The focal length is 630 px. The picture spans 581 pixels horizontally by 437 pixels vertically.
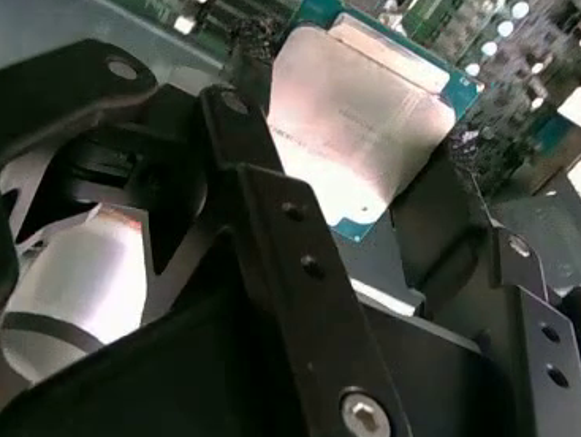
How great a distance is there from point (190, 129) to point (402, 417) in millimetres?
61

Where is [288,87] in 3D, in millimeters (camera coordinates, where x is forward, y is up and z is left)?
(136, 29, 0)

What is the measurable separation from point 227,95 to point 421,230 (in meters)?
0.056

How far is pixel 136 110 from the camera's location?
10.1 centimetres

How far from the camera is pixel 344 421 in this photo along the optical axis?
0.063 metres

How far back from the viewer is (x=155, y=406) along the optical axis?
0.212 feet

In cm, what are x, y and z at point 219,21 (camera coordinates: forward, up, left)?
(34.1, 10.9, 4.0)

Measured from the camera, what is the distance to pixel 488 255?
115mm

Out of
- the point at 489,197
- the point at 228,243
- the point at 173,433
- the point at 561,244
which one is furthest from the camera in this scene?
the point at 489,197

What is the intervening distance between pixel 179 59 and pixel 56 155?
254 millimetres

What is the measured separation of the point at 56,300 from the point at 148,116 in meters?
0.324

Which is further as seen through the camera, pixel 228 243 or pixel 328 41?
pixel 328 41

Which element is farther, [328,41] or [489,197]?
[489,197]

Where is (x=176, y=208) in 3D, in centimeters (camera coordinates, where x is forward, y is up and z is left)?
(10.6, 0.2, 1.9)

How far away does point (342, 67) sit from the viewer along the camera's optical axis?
133 millimetres

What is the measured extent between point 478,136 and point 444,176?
10.06 inches

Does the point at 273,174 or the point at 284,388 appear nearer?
the point at 284,388

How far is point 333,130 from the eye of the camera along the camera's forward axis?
0.142 m

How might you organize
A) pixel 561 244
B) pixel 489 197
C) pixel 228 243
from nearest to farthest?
pixel 228 243
pixel 561 244
pixel 489 197

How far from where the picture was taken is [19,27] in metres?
0.267

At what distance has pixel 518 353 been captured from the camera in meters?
0.086

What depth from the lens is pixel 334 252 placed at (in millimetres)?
84

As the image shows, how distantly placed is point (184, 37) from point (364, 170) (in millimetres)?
230
